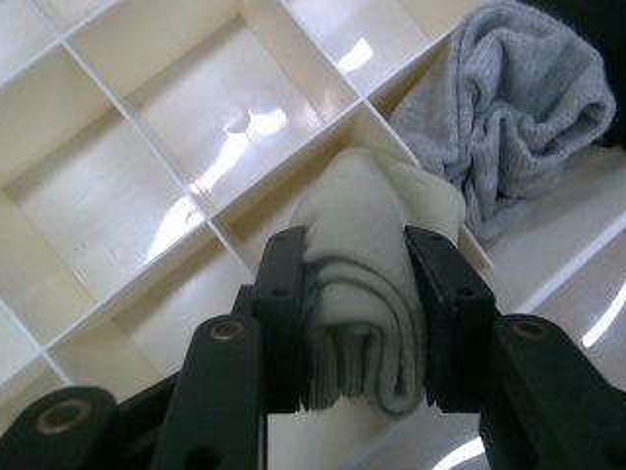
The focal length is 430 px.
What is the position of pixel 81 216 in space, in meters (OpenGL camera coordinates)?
(-0.088, 0.007, -0.160)

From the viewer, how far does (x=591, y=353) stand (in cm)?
18.2

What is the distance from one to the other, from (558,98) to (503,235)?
1.76 inches

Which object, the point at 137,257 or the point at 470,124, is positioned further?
the point at 137,257

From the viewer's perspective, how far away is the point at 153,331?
0.163 metres

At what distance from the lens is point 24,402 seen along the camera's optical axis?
0.157 metres

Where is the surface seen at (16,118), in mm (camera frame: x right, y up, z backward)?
(-91, 36, -129)

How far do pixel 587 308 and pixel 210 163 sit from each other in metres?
0.171

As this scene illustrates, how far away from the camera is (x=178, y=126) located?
164 mm

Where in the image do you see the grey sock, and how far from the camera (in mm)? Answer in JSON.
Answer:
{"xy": [507, 108], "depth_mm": 123}

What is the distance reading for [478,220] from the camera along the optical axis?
0.134 m

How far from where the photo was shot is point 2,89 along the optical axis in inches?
4.53

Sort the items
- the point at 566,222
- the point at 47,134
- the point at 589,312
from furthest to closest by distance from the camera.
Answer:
the point at 589,312 → the point at 47,134 → the point at 566,222

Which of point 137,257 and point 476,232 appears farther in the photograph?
point 137,257

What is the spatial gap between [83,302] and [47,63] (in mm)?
80

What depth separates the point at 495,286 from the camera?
0.379 ft

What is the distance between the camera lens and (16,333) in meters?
0.158

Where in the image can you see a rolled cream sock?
(360, 294)

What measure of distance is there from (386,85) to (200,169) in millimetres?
78
